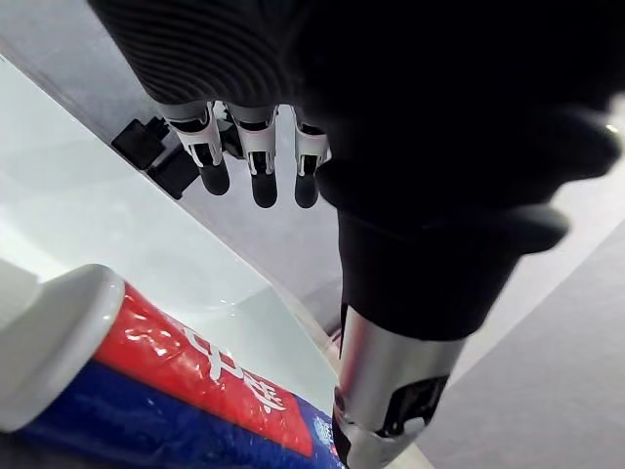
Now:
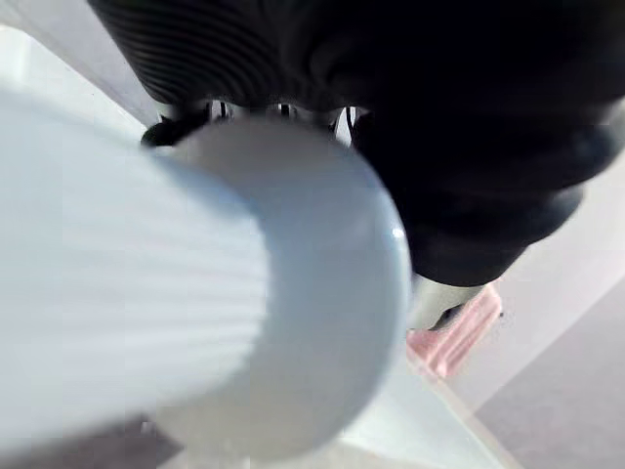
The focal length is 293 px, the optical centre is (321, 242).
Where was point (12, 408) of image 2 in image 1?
out of view
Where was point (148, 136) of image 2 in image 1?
on the gripper
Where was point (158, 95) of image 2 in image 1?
on the gripper
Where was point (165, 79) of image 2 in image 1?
on the gripper
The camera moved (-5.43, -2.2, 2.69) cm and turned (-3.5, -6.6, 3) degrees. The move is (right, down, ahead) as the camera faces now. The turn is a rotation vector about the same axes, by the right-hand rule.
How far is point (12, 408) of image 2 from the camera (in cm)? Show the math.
Same point in image 1: out of view, so can't triangulate
Depth by eye ≈ 3.7 cm
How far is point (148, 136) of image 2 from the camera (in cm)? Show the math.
Same point in image 1: it moves with the camera, so can't triangulate
Depth by eye ≈ 7.5 cm
